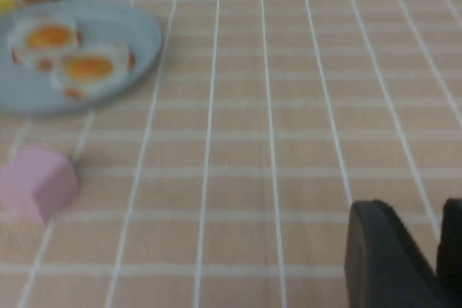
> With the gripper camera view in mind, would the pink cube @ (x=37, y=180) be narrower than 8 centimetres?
Yes.
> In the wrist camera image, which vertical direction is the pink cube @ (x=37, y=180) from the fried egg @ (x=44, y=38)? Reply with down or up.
Down.
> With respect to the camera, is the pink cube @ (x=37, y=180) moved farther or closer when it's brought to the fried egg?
Farther.
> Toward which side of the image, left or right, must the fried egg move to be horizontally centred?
Right.
